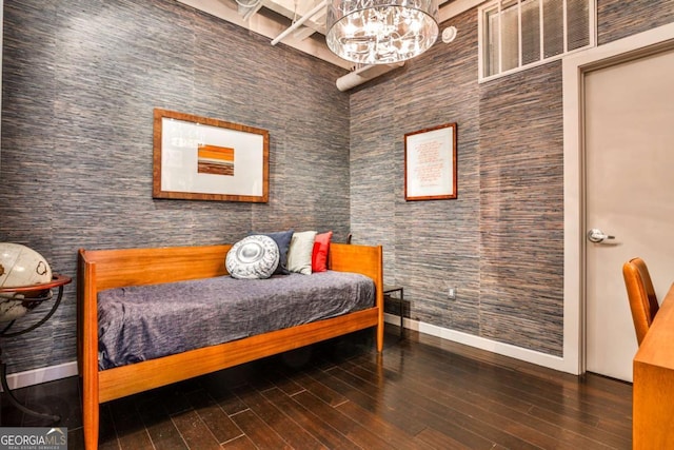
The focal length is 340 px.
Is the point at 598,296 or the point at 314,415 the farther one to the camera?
the point at 598,296

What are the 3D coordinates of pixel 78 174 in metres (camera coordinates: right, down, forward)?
(-1.74, -0.34, 2.27)

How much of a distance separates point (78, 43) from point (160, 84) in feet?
1.71

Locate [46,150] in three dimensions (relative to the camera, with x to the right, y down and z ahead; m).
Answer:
(-1.86, -0.48, 2.17)

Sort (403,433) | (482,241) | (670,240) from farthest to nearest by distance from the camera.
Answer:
(482,241)
(670,240)
(403,433)

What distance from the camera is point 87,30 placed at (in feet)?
7.55

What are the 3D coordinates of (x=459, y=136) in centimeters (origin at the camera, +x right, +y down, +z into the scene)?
(105, -76, 290)

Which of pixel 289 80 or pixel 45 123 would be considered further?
pixel 289 80

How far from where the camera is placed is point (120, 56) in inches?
95.3

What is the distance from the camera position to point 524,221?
250 cm

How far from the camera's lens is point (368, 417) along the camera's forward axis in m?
1.76

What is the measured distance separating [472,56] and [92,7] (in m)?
2.85

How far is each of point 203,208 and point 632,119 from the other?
122 inches

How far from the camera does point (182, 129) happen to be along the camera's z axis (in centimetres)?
269

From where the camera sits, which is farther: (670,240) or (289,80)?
(289,80)

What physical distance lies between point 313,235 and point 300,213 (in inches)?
18.6

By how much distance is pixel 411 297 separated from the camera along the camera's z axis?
3240 mm

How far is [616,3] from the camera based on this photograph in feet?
6.95

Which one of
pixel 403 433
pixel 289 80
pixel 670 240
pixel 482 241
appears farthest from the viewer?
pixel 289 80

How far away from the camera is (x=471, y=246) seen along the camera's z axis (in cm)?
280

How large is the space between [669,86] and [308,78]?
2.82 m

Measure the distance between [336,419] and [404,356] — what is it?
982 millimetres

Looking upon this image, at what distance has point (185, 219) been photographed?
273 centimetres
